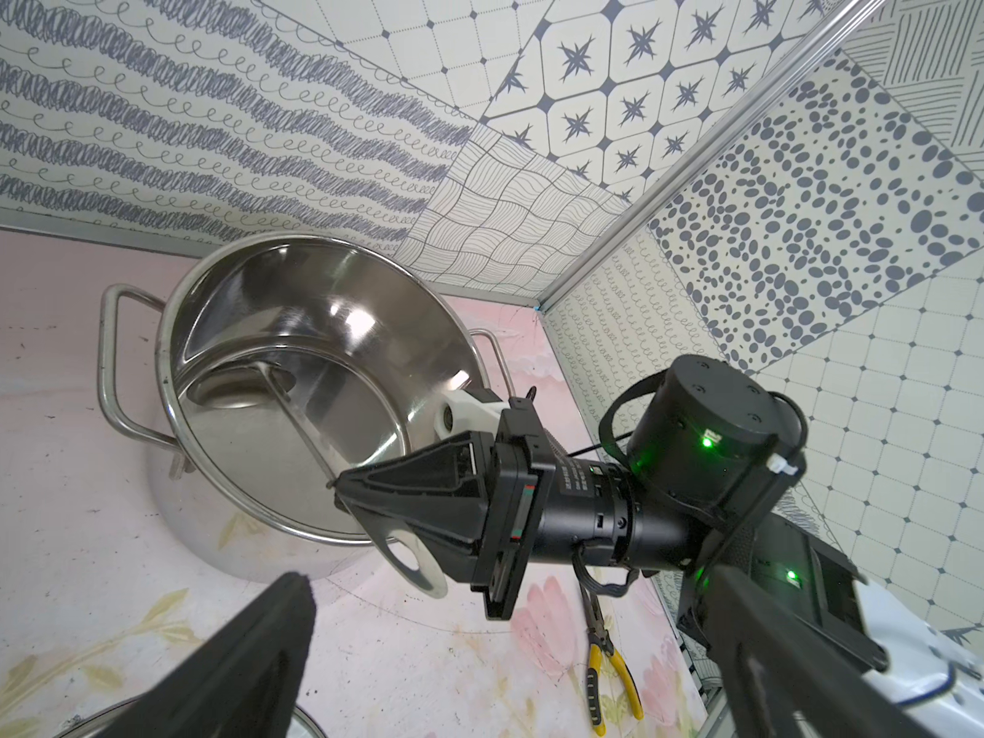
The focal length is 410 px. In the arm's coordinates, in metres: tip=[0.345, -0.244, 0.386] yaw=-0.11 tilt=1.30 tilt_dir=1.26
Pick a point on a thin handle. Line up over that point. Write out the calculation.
Thin handle: pixel (121, 290)
Going straight down, the gripper lands at: (223, 728)
Error right in the picture ≈ -0.163 m
Error up in the picture ≈ 0.177 m
Picture right, in the arm's axes = (cos(yaw), sin(yaw)) = (cos(-0.11), sin(-0.11)) = (0.994, -0.110)
Picture up, in the arm's axes = (-sin(yaw), cos(yaw)) = (0.110, 0.994)
Move = error right × picture right + error up × picture up = -0.163 × (0.994, -0.110) + 0.177 × (0.110, 0.994) = (-0.143, 0.194) m
Target = tip + move = (0.345, -0.244) + (-0.143, 0.194) = (0.202, -0.050) m
Length of the move = √((-0.143)² + 0.194²) = 0.241 m
Lined up before moving (within 0.02 m)? 0.241 ≥ 0.02, so no
